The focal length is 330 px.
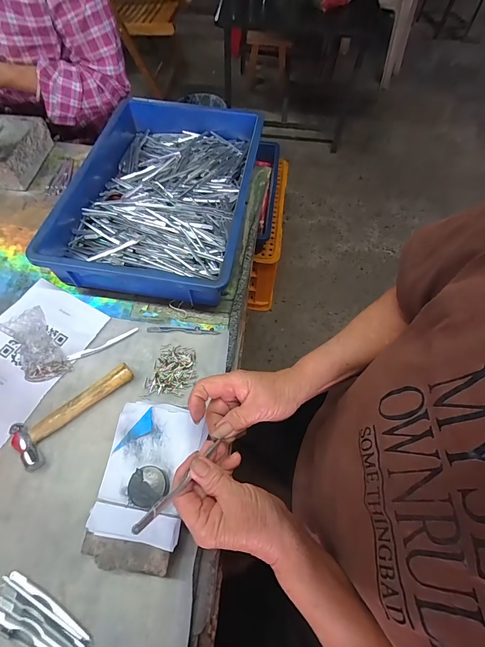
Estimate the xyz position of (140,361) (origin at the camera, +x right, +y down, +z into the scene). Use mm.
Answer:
(-145, 53, 464)

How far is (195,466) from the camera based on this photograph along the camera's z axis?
0.287 metres

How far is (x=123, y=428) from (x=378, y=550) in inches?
10.82

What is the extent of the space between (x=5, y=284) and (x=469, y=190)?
1609 millimetres

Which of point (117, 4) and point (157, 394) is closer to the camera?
point (157, 394)

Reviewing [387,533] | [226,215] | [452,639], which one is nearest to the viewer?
[452,639]

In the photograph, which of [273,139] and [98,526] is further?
[273,139]

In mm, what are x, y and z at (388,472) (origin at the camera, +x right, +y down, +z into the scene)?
(109, 112, 245)

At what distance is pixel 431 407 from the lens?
0.752ft

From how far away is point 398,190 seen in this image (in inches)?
53.07

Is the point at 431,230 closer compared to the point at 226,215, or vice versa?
the point at 431,230

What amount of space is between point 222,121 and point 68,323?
0.481m

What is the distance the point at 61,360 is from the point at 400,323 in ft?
1.440

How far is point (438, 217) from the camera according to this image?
4.370 feet

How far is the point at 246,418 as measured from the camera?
12.56 inches

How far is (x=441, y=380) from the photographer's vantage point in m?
0.225

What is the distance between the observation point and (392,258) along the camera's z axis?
120.3 cm

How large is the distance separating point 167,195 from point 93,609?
0.575 meters

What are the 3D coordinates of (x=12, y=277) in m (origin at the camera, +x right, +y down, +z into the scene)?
(-0.362, -0.072, 0.515)

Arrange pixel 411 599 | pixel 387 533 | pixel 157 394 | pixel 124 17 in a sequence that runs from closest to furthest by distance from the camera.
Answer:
pixel 411 599
pixel 387 533
pixel 157 394
pixel 124 17

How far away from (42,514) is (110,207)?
451 mm

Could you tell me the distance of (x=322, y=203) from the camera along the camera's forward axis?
4.389ft

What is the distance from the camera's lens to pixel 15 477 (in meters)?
0.382
